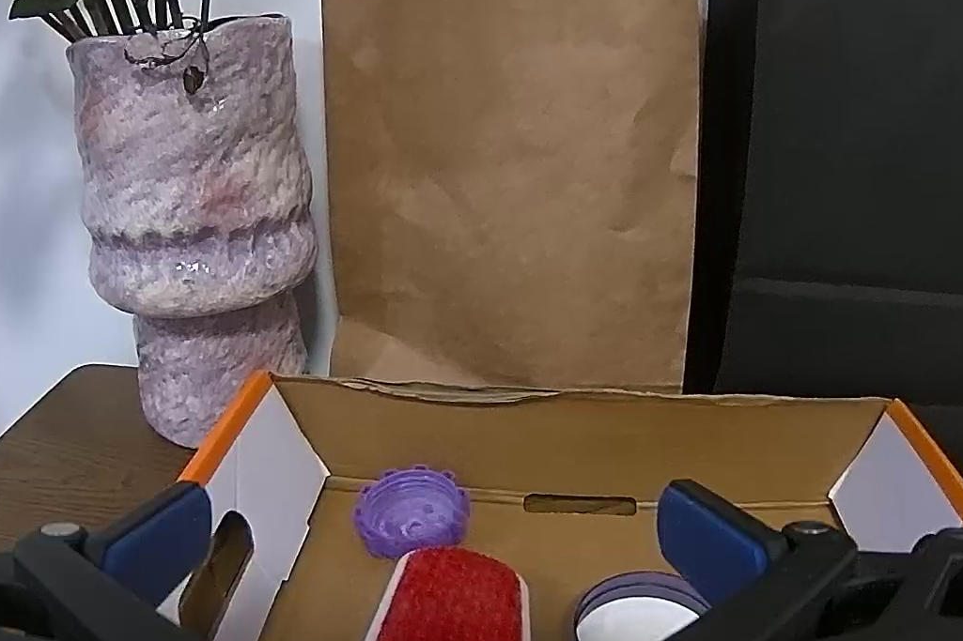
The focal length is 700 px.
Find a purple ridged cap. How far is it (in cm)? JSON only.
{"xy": [416, 507], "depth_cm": 32.0}
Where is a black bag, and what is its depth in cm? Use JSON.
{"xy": [922, 75], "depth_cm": 25.6}
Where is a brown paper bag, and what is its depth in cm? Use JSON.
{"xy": [510, 121], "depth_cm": 34.2}
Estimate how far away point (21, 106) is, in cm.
44.4
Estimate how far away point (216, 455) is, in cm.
27.7
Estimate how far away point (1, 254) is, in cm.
50.0
